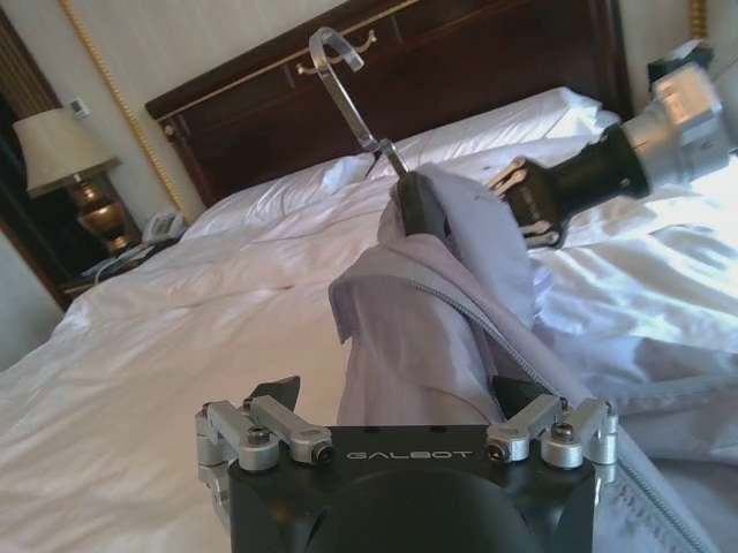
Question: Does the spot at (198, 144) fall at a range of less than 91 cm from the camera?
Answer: No

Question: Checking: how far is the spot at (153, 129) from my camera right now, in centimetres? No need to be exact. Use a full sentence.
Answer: Measured from the camera, the spot at (153, 129) is 227 cm away.

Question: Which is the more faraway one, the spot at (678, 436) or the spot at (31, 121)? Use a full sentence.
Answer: Of the spot at (678, 436) and the spot at (31, 121), the one with the larger depth is the spot at (31, 121).

